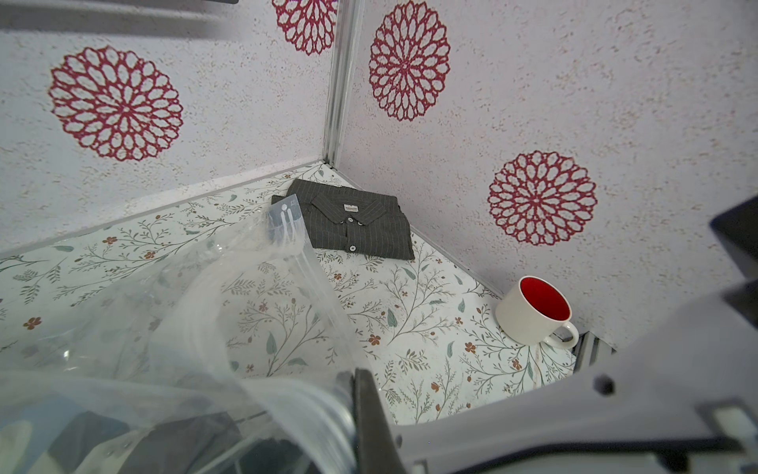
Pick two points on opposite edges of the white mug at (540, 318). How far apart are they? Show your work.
True span: about 10.6 cm
Opposite edges: (518, 343), (563, 295)
Span in pixels = sqrt((563 - 518)^2 + (343 - 295)^2) = 66 px
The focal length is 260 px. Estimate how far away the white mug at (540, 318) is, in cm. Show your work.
Distance = focal length * true span / span in pixels = 260 * 10.6 / 66 = 41.8 cm
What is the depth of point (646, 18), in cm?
33.5
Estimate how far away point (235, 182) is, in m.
0.631
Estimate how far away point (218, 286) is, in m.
0.420
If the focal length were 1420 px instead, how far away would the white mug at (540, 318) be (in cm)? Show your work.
Distance = focal length * true span / span in pixels = 1420 * 10.6 / 66 = 228.1 cm
